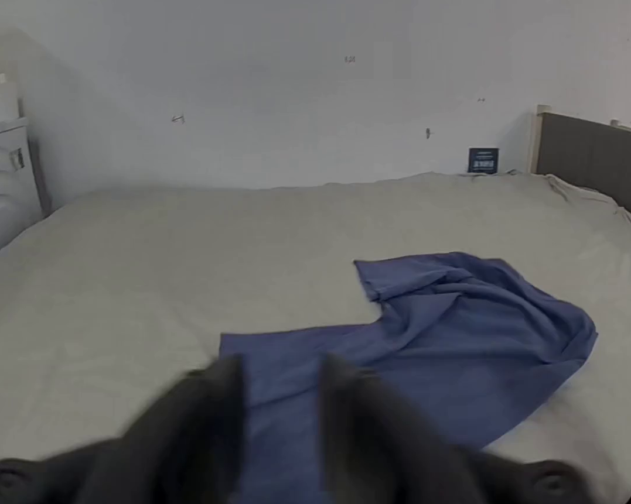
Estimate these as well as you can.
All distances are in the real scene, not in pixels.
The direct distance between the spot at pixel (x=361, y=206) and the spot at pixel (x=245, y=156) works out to 19.3 in.
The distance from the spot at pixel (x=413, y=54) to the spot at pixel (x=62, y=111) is 54.9 in.
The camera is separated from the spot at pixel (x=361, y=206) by 37.8 in.
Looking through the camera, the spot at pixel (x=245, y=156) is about 45.7 in away.
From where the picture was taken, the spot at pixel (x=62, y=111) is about 36.9 in away.
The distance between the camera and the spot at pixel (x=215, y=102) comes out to 41.5 in.
